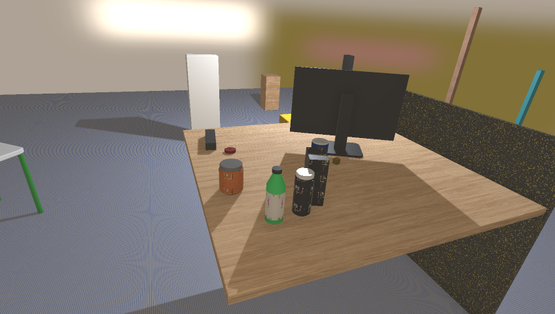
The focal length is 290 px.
What's the camera-distance offset of point (x=347, y=154) beyond the jar at (x=303, y=191), in m? No need to be exact. Answer in JSON. -> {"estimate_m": 0.49}
ok so the box at (x=321, y=169) and the monitor at (x=347, y=106), which one is further away from the camera in this shot
Answer in JSON. -> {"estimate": "monitor"}
Work out how far point (x=311, y=156) is from the camera's viewpoint. Report lengths in m. No need to be exact. Answer in JSON. -> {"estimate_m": 0.95}
How far does point (x=290, y=192) lie from the point of view of this shot, in m? No need to be exact. Answer in JSON. -> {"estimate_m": 1.08}
depth of point (x=336, y=303)
Report lengths in m. No need to be exact. Answer in JSON. -> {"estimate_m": 1.43}
If you stretched a string from the jar at (x=303, y=191) straight to the box at (x=321, y=169), how long would it be, in m? No need to be exact. Answer in JSON. -> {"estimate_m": 0.10}
